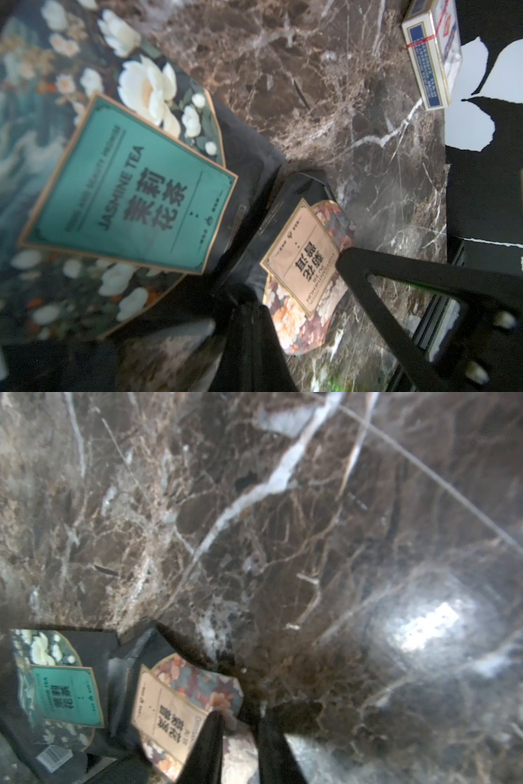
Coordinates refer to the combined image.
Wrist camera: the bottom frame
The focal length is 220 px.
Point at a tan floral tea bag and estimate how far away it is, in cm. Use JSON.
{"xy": [171, 711], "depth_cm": 9.8}
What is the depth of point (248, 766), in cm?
9.7
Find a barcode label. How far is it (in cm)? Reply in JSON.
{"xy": [54, 759], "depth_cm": 16.2}
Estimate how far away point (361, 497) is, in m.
0.07
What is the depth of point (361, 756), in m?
0.08
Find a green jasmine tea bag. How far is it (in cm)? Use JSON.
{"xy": [64, 695], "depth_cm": 13.2}
